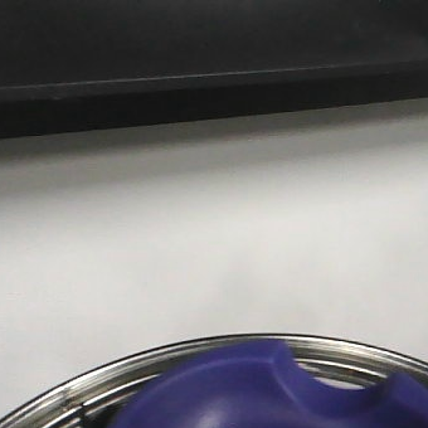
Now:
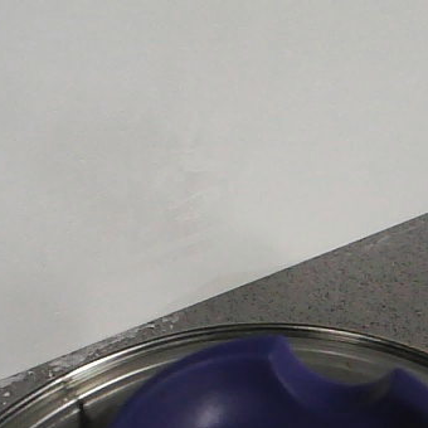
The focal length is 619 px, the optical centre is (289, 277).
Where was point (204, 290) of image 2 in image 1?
out of view
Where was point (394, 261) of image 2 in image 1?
out of view
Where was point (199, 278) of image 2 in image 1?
hidden
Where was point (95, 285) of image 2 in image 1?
hidden
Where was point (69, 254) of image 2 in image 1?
hidden
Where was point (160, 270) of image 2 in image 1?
hidden
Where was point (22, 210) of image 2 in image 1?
hidden
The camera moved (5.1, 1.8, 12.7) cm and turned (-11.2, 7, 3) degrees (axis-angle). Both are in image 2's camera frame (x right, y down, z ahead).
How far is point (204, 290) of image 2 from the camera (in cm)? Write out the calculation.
In image 1: out of view, so can't triangulate
Depth by eye ~ 44.2 cm
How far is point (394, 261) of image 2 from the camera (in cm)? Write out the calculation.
In image 1: out of view, so can't triangulate
Depth by eye ~ 49.1 cm
